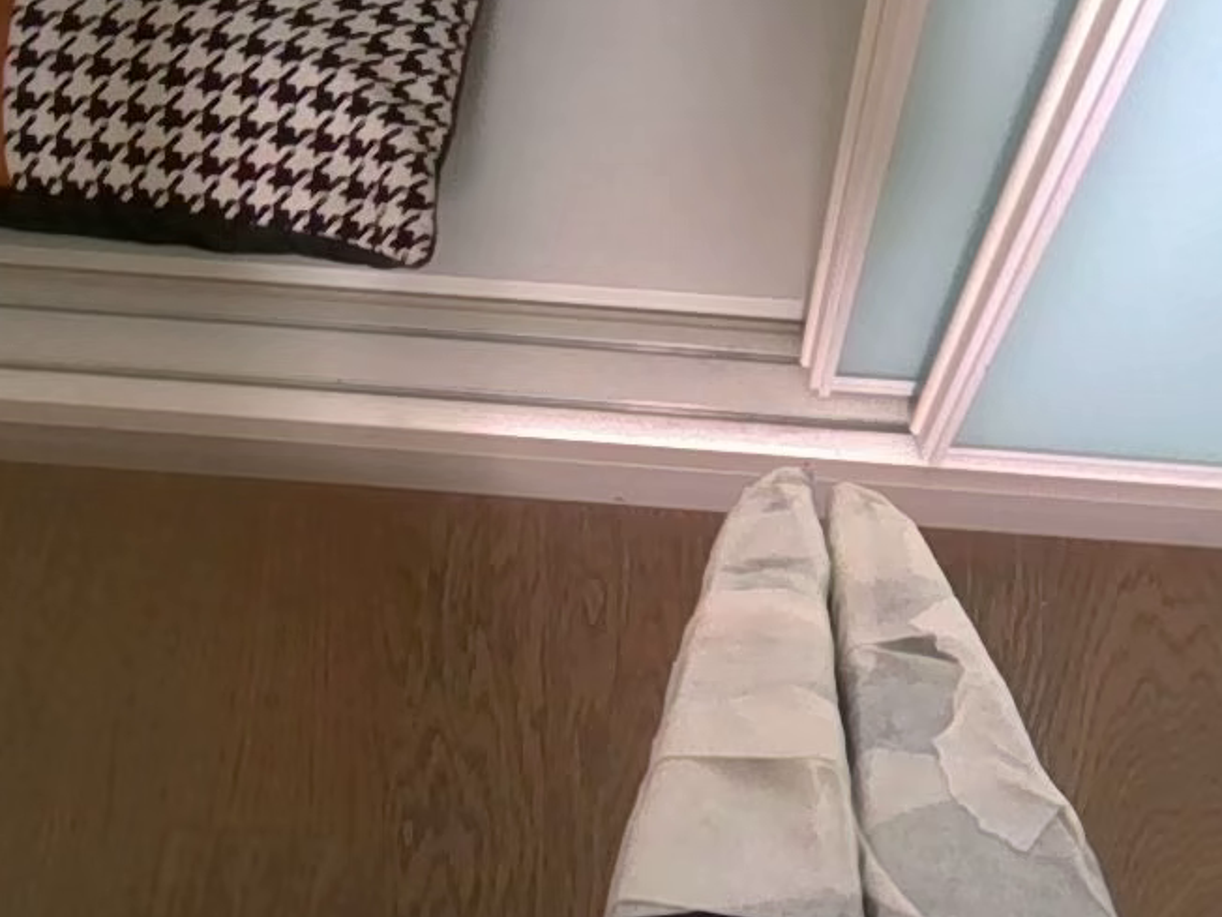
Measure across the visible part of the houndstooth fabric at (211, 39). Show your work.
True span ≈ 23.8 cm
Opposite edges: (18, 1), (459, 89)
Span in the image = √((459 - 18)² + (89 - 1)²) = 450 px
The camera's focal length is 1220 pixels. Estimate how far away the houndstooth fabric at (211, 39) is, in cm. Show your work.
Distance = focal length · true span / span in the image = 1220 · 23.8 / 450 = 64.5 cm
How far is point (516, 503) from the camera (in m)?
0.790
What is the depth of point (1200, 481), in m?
0.736
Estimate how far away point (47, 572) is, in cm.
75.9
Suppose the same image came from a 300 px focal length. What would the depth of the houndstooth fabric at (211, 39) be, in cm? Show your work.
Distance = focal length · true span / span in the image = 300 · 23.8 / 450 = 15.9 cm
